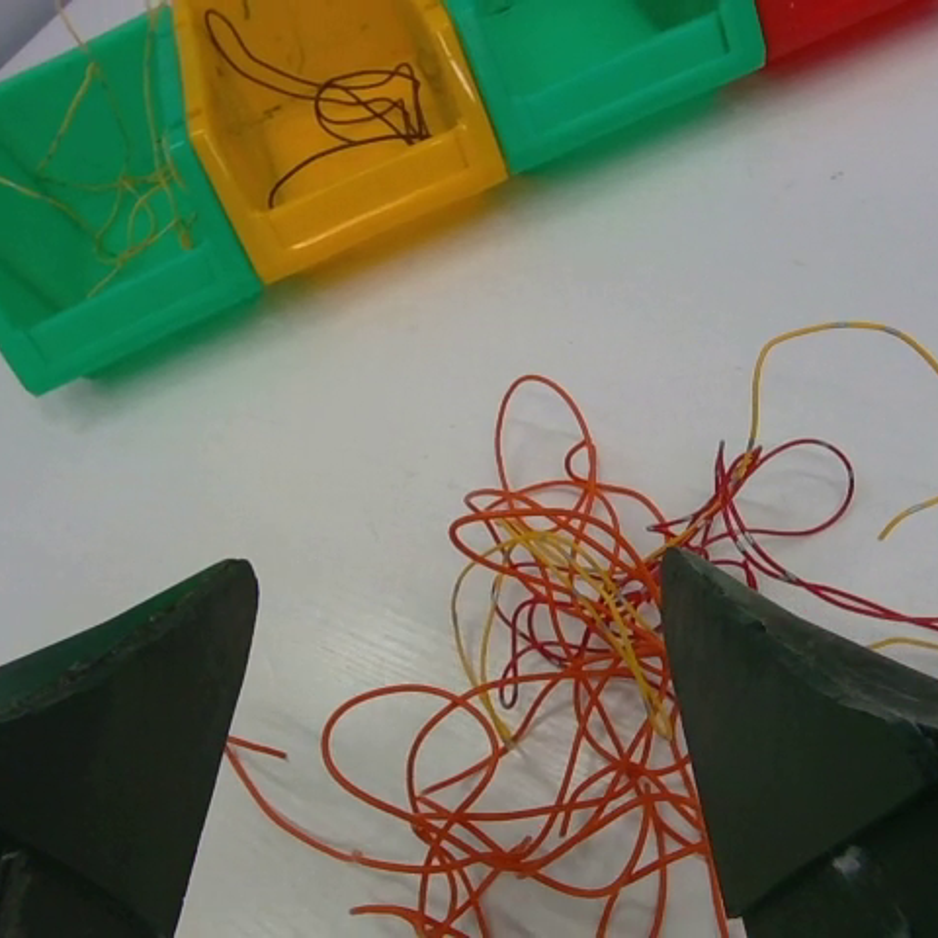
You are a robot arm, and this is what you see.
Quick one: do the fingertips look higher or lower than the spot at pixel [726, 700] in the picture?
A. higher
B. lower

A

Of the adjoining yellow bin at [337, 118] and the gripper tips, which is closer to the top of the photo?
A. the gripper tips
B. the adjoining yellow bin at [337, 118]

B

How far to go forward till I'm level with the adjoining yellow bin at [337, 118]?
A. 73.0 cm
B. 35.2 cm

B

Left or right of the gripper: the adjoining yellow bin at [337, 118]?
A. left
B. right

A

